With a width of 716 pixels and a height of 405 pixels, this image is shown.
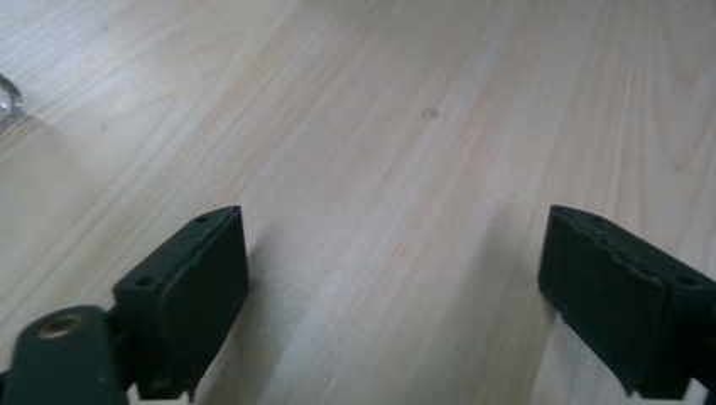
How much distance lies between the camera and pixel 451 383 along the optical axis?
0.294ft

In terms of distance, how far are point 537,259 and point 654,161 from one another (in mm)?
60

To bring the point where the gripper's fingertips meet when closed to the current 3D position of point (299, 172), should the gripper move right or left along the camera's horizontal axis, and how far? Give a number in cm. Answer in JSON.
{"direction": "left", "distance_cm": 2.8}

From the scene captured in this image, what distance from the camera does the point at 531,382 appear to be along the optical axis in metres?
0.09

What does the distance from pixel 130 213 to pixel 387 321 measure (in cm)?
8.3

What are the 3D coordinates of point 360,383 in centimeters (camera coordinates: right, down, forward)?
(0.1, 4.4, 8.9)

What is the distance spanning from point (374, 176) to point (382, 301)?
40mm

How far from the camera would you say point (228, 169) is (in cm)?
11.9

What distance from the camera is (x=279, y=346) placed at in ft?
0.31

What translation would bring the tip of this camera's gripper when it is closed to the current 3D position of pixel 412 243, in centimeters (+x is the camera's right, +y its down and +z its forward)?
(0.6, 0.5, -0.6)

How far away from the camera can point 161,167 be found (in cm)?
11.9

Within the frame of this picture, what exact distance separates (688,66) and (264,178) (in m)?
0.17

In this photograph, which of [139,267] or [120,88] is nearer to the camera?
[139,267]

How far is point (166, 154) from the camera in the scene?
12.1 centimetres

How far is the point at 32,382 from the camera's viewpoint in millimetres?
45

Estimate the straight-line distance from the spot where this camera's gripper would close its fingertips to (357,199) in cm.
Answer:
1.3

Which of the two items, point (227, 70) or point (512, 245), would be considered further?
point (227, 70)

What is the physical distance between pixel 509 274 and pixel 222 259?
76 millimetres

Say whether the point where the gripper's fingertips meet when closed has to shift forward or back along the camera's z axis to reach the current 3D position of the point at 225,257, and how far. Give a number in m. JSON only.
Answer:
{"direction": "back", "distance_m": 0.036}

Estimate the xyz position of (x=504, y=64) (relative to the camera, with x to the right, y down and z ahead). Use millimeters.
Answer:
(57, -54, 144)

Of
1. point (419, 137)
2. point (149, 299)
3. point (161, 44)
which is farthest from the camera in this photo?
point (161, 44)

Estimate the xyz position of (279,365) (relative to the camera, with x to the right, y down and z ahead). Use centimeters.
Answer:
(-2.0, 4.1, 9.1)

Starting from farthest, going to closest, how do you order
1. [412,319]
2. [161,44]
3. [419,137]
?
1. [161,44]
2. [419,137]
3. [412,319]

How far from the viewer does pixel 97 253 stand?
0.10 m

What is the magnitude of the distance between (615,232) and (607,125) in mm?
75

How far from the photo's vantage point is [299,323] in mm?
96

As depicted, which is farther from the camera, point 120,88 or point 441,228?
point 120,88
